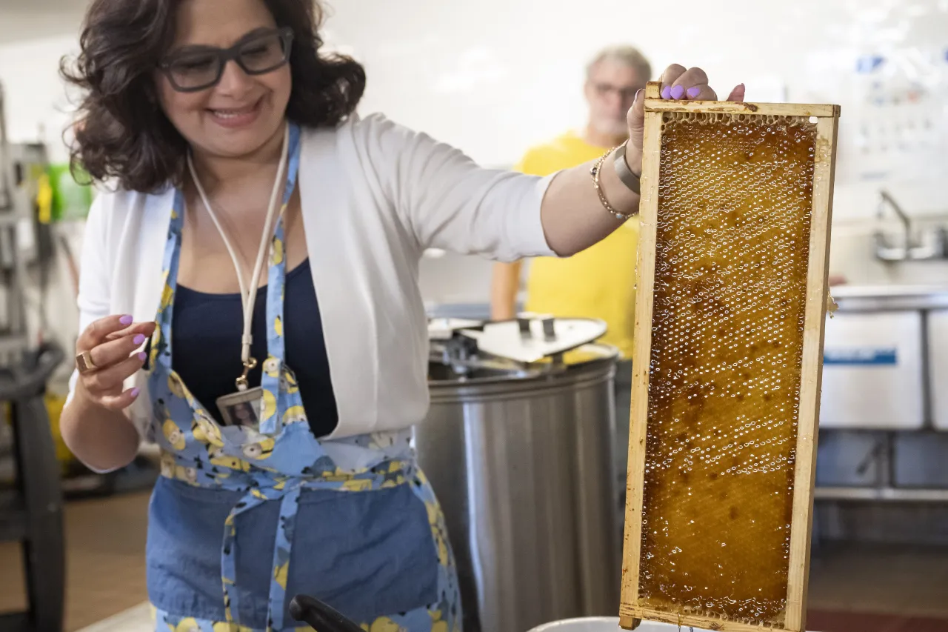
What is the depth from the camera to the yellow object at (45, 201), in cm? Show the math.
Edge pixels: (44, 172), (44, 223)
Real size parallel to the image plane ≈ 32.4 cm
Size in pixels = 223 − 172 = 51 px
Focal length ≈ 1020 px
Distance = focal length × real size / size in pixels = 1020 × 32.4 / 51 = 648.0 cm
